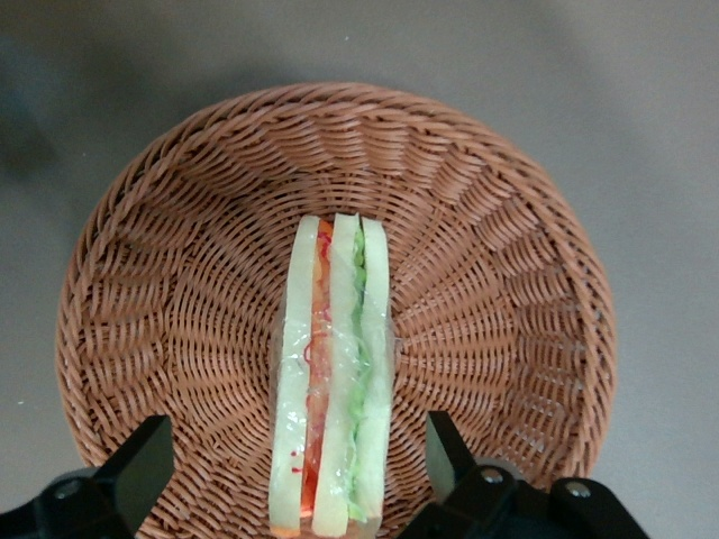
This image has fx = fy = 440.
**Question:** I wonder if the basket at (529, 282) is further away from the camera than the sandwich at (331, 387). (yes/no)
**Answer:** Yes

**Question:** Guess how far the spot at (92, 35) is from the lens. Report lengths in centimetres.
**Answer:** 25.5 cm

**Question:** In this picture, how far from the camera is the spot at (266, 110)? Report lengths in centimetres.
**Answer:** 20.4 cm

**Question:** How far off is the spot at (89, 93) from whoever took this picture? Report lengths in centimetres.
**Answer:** 26.0 cm

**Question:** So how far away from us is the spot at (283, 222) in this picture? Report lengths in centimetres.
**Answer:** 25.9 cm

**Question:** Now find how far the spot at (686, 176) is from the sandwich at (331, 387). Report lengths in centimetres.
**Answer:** 24.7 cm

